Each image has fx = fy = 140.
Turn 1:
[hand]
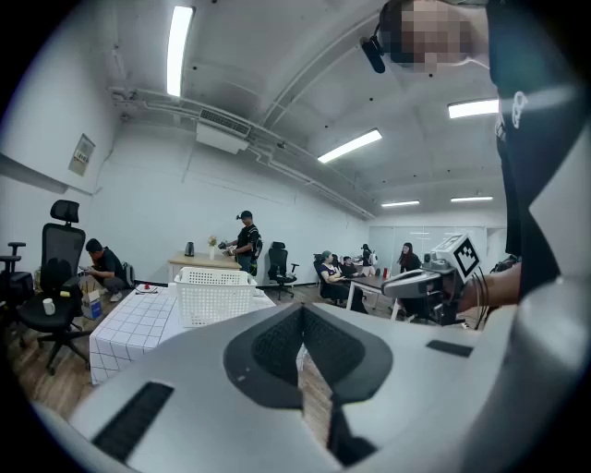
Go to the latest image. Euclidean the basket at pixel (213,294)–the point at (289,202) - 324 centimeters
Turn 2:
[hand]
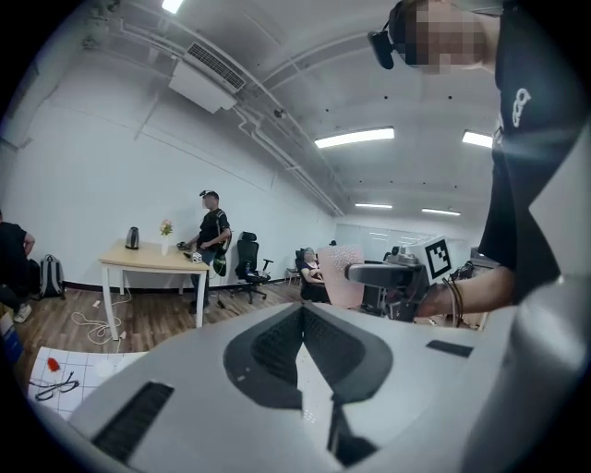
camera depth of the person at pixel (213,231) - 165 centimeters
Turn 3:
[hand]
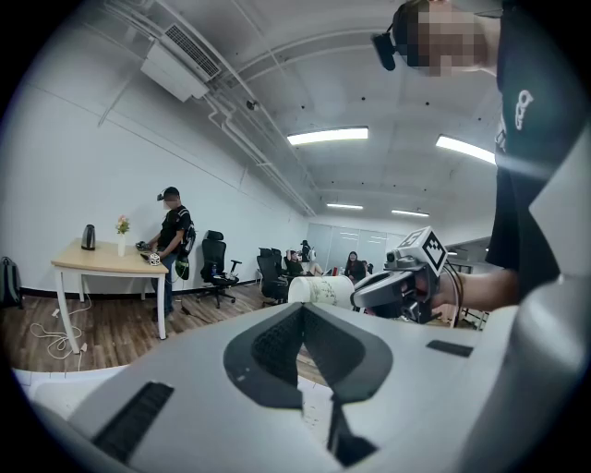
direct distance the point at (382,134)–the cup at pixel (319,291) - 332 centimeters
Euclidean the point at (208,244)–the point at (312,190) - 413 centimeters
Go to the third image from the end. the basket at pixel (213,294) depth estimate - 49 centimeters
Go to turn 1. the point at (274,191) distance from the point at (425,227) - 496 centimeters
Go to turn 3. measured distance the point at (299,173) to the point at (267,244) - 247 centimeters
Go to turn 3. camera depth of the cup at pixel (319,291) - 18 centimeters
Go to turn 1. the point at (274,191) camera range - 330 centimeters
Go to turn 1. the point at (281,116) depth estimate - 203 centimeters
